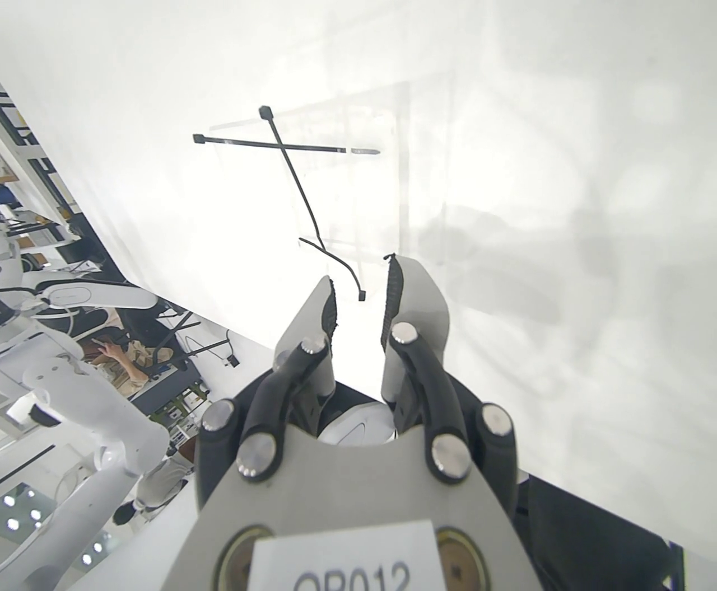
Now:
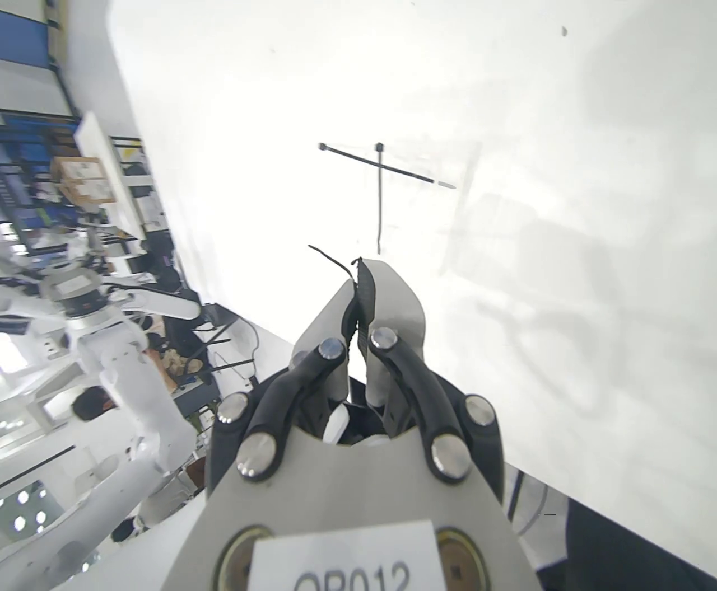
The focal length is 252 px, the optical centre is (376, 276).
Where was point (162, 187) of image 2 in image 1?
[57, 163]
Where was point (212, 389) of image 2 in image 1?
[190, 373]
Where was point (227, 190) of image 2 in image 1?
[130, 162]
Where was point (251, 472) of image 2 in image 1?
on the gripper
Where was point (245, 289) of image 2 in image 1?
[185, 282]
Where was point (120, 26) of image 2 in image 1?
out of view
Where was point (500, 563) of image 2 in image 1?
on the gripper
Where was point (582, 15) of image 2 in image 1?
out of view
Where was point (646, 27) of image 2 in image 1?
out of view
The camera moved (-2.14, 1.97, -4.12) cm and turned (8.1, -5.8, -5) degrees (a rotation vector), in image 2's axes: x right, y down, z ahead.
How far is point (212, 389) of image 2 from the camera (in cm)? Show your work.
Match in image 1: (190, 373)
Lens distortion: small
Without the rotation = (190, 373) rotated by (-8.1, 5.8, 5) degrees = (208, 392)
Parallax in x = 208 − 212 = -4 px, too small to triangulate
Depth ≈ 282.3 cm
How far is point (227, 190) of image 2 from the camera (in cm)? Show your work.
Match in image 1: (130, 162)
Lens distortion: small
Without the rotation = (130, 162) rotated by (-8.1, 5.8, 5) degrees = (194, 193)
Parallax in x = 194 − 227 = -33 px
Pixels from centre = 194 − 376 = -182 px
Depth = (focal length × move right − pixels from centre × move ahead) ÷ parallax = (252 × (-2.14) − (-182) × (-4.12)) ÷ (-33) = (-539.28 − 749.84) ÷ (-33) = -1289.12 ÷ (-33) = 39.1 cm
